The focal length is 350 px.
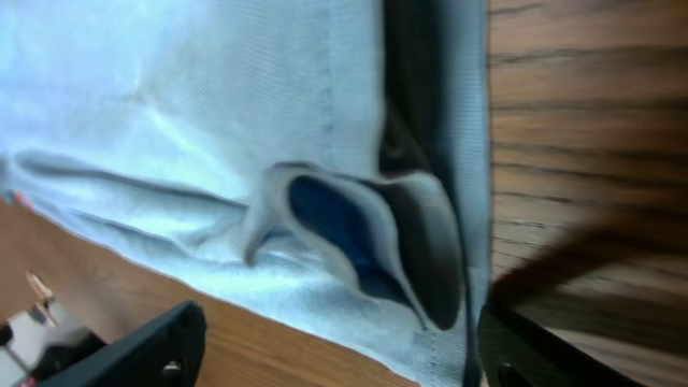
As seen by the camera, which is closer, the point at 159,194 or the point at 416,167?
the point at 416,167

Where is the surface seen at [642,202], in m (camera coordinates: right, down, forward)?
(0.058, 0.002, 0.066)

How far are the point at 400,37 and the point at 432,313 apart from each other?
7.2 cm

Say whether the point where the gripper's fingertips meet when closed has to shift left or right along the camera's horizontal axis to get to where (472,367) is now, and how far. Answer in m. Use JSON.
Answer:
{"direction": "right", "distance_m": 0.039}

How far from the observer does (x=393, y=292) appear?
3.86 inches

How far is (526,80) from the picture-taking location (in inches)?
2.65

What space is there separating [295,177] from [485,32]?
0.059 metres

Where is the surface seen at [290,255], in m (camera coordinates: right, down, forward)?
(-0.017, 0.022, 0.121)

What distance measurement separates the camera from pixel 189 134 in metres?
0.125

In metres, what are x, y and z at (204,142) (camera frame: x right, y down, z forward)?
(-0.048, -0.017, 0.122)

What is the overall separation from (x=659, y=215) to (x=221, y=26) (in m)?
0.108

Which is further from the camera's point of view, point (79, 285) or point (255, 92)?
point (79, 285)

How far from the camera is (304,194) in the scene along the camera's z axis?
10.1cm

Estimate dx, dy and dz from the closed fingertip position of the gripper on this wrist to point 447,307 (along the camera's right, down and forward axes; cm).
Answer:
(2.9, -0.3, 0.0)

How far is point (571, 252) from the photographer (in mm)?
78

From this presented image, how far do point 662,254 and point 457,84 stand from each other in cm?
5.2

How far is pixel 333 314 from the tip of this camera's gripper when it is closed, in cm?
2.9

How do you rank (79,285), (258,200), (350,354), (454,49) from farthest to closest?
1. (79,285)
2. (350,354)
3. (258,200)
4. (454,49)

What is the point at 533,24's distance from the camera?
62mm

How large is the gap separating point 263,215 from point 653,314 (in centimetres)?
10.4

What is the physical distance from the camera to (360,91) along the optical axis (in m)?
0.078

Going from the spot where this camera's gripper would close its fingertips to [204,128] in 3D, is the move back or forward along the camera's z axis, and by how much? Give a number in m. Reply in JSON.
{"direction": "forward", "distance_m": 0.023}

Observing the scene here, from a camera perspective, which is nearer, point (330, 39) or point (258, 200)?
point (330, 39)

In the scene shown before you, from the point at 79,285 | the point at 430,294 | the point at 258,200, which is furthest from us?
the point at 79,285

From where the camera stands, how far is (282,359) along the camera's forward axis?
0.203 metres

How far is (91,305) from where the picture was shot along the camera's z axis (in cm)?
54.3

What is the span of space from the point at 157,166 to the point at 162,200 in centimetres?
1.8
